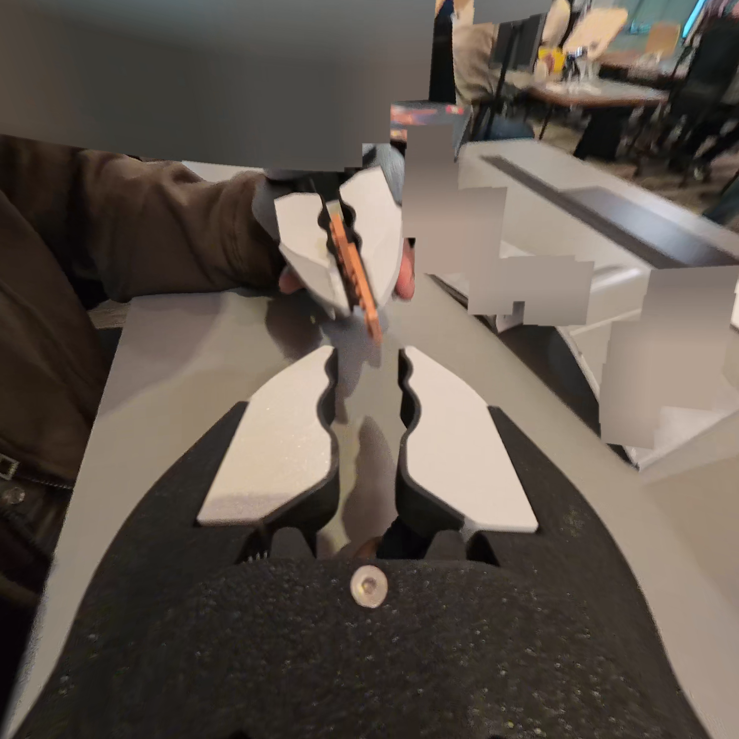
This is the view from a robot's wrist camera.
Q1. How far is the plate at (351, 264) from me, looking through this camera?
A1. 0.131 meters.

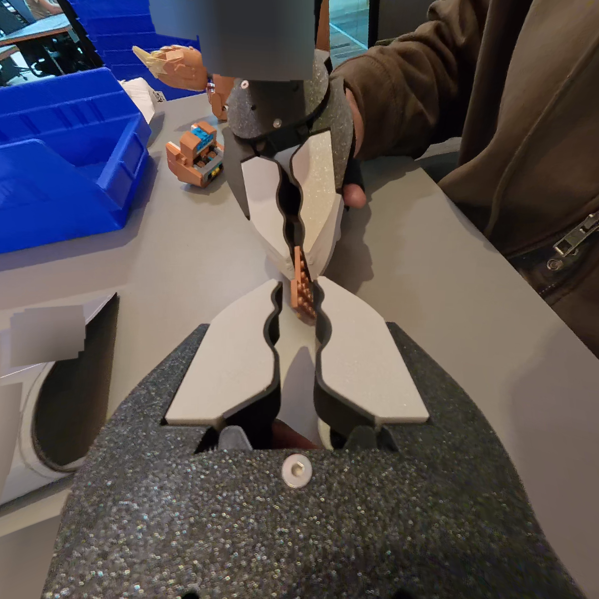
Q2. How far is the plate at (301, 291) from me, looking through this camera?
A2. 0.140 meters.

